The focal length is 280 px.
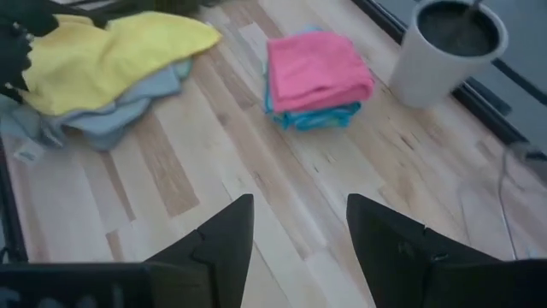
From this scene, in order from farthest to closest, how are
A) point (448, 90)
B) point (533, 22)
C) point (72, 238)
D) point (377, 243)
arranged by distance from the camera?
point (533, 22) > point (448, 90) > point (72, 238) > point (377, 243)

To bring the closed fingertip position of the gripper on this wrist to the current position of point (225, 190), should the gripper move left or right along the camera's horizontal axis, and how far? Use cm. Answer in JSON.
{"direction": "left", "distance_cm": 8.5}

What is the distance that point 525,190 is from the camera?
0.436m

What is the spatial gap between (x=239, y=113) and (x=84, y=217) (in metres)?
0.283

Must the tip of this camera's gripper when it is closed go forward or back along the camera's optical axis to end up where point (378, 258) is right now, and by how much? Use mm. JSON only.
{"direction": "back", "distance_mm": 28}

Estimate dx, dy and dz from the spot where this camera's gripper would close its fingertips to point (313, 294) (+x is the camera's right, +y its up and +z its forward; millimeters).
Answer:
(41, -165, 253)

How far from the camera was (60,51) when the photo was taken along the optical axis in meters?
0.461

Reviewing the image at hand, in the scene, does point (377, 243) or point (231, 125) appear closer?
point (377, 243)

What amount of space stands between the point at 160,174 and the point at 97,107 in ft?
0.501

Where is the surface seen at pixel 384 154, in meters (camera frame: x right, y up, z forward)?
(0.182, 0.001, 0.457)

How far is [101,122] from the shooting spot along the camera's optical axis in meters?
0.445

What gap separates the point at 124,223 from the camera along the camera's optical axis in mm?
396

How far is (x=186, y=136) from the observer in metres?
0.461

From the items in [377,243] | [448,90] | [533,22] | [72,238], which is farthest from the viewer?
[533,22]

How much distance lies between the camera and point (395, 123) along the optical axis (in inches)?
19.08

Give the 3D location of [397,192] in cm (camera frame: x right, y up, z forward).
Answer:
(19.1, -5.9, 42.8)

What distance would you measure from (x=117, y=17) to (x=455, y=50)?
2.028ft

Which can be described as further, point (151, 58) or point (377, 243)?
point (151, 58)

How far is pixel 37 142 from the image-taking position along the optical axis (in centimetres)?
41.8

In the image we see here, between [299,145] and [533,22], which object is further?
[533,22]

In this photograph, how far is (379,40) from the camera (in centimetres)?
57.5

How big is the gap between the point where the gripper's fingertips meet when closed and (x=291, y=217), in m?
0.307

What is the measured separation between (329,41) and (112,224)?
441 millimetres

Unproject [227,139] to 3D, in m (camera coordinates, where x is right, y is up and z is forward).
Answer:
(-0.077, 0.025, 0.461)

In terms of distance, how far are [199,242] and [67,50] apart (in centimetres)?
55.2

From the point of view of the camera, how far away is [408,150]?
1.519 feet

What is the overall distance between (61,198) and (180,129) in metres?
0.201
